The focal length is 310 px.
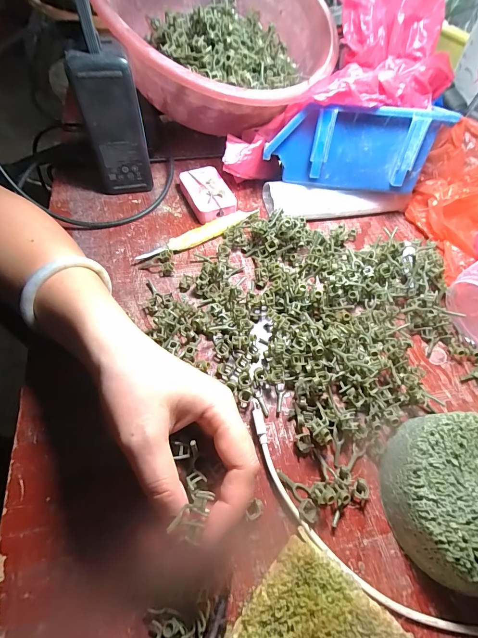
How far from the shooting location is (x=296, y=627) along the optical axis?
15.7 cm

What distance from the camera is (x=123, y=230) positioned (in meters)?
0.338

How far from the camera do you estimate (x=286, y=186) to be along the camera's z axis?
1.154ft

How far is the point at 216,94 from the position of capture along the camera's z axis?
28.6 cm

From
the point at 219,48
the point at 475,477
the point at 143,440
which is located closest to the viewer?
the point at 143,440

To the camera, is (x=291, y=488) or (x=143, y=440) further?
(x=291, y=488)

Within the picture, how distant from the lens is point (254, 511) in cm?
20.9

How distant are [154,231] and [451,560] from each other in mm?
359

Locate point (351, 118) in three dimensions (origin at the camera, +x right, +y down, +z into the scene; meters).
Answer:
(0.109, -0.194, 0.299)

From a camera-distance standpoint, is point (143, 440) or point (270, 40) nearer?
point (143, 440)

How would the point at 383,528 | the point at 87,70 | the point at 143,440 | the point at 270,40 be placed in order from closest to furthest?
the point at 143,440 < the point at 383,528 < the point at 87,70 < the point at 270,40

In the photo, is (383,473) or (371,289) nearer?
(383,473)

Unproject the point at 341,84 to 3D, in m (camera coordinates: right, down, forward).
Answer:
(0.090, -0.205, 0.270)

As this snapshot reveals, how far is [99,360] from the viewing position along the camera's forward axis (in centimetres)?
18.4

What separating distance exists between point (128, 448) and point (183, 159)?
368 mm

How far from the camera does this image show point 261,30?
1.122 feet

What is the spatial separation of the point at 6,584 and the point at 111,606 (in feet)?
0.219

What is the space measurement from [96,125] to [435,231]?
0.370 metres

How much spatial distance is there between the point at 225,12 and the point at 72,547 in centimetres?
47.3

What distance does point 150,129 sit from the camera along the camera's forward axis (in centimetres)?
39.6

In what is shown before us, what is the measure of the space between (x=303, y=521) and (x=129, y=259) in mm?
276

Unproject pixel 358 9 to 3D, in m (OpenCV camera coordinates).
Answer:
(0.117, -0.303, 0.303)

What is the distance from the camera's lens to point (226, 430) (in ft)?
0.579
